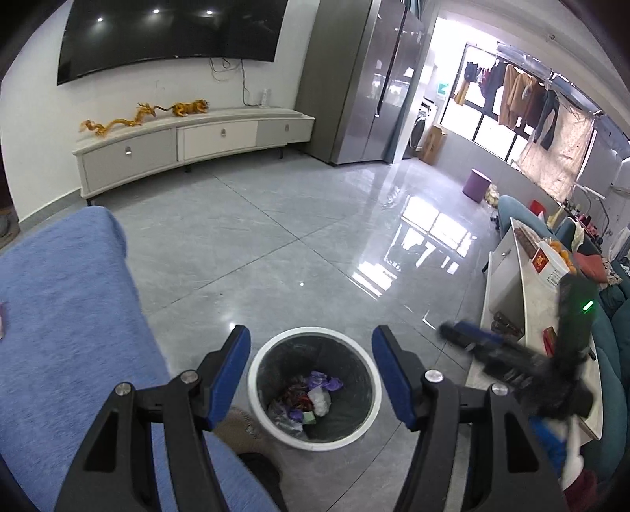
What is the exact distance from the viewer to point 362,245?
1213 millimetres

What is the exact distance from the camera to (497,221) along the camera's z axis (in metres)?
2.105

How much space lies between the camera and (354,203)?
1.549 metres

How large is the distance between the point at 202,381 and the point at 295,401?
0.518 metres

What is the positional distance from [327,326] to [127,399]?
79.1 centimetres

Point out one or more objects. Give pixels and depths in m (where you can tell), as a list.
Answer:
- white table [528, 299]
- TV cabinet [189, 146]: 1.229 m

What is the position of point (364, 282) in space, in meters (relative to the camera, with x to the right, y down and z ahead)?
(0.227, 0.073, 1.020)

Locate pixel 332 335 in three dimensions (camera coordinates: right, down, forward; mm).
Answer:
(44, 146, 489)

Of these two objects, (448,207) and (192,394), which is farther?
(448,207)

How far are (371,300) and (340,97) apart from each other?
1627mm

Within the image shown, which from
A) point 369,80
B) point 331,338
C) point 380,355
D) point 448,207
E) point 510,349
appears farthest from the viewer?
point 448,207

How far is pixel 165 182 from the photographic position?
1.292 m

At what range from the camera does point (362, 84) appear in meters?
1.488

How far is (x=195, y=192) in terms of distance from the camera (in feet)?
4.176

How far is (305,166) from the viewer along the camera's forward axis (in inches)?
73.23

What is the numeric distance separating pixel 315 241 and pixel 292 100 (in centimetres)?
159.1

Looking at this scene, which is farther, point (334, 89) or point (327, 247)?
point (334, 89)

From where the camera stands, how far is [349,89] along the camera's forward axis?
151.4 centimetres
